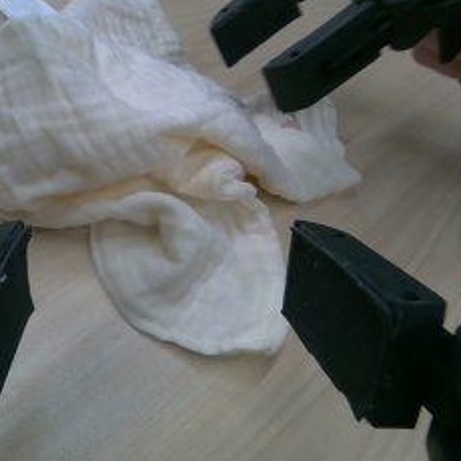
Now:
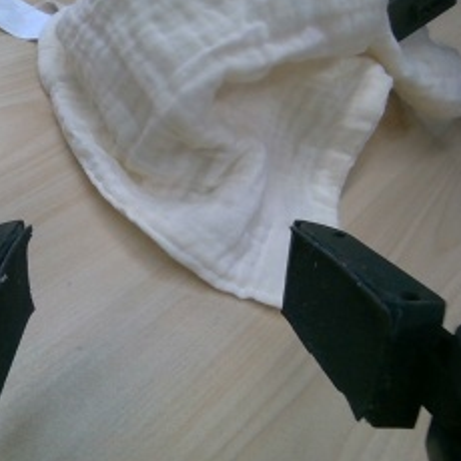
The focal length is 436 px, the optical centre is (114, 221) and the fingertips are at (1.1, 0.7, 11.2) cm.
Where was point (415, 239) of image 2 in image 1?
[438, 240]
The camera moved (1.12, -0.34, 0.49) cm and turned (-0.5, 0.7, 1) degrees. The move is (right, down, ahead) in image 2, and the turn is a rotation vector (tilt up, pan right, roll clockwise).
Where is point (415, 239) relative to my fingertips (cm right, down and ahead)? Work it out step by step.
Same point in image 1: (438, 240)
Lens distortion: small, but the point shifts too little to triangulate reliably
Estimated depth ≈ 20.5 cm
Right of the camera ≈ 14.3 cm
Down from the camera ≈ 0.8 cm
Offset = (right, down, depth) − fingertips = (14.3, 0.8, 20.5) − (1.1, 0.7, 11.2) = (13.2, 0.1, 9.3) cm
Would closing now pinch that exact spot? no
